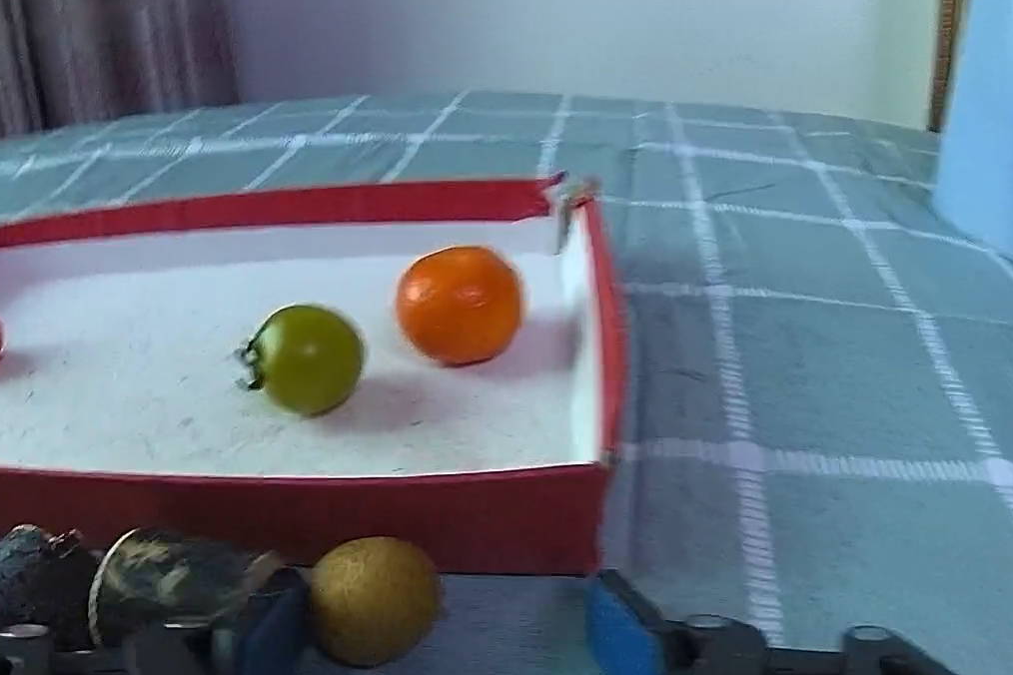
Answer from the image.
Which of the green tomato near <303, 356> or the orange near <458, 302> could be slid left, as the camera sees it, without getting any closer to the other?
=> the green tomato
Cropping in from just one edge, from which edge, bottom or top, would the orange near <458, 302> survive longer than the small yellow-brown fruit near <375, 590>?
=> bottom
Which direction, right or left, in the image should the green tomato near <303, 356> be carried to place it onto the orange near <458, 302>?
=> right
Cropping in from just one edge, from which edge, top or bottom, would the small yellow-brown fruit near <375, 590> survive longer than the orange near <458, 302>?
=> top
